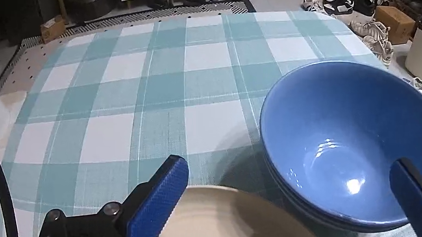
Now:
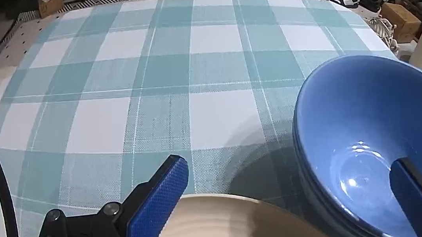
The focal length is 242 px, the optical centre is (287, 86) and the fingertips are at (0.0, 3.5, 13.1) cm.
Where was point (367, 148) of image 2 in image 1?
[338, 144]
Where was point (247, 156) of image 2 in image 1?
[235, 157]
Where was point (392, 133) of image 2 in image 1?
[361, 130]
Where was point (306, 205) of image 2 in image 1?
[284, 198]
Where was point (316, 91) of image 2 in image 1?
[282, 96]
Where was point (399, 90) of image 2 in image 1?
[365, 91]
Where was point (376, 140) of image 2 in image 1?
[345, 137]
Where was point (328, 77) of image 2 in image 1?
[295, 83]
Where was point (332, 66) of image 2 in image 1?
[300, 73]
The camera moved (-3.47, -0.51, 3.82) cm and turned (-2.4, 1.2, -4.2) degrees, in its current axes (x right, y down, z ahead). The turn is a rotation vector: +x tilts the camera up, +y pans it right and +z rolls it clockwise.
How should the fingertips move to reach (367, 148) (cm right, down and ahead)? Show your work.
Same point in image 1: (338, 144)
Lens distortion: too large to triangulate
Depth by eye ≈ 25.5 cm
Right of the camera ≈ 9.1 cm
Down from the camera ≈ 7.0 cm
Offset = (right, down, depth) − fingertips = (9.1, 7.0, 25.5) − (0.0, 3.5, 13.1) = (9.1, 3.5, 12.4) cm
Would the fingertips close on that exact spot? no
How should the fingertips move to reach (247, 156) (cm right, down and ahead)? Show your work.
Same point in image 1: (235, 157)
Lens distortion: too large to triangulate
Depth by eye ≈ 26.3 cm
Right of the camera ≈ -4.5 cm
Down from the camera ≈ 7.9 cm
Offset = (right, down, depth) − fingertips = (-4.5, 7.9, 26.3) − (0.0, 3.5, 13.1) = (-4.5, 4.4, 13.2) cm
Would the fingertips close on that exact spot? no
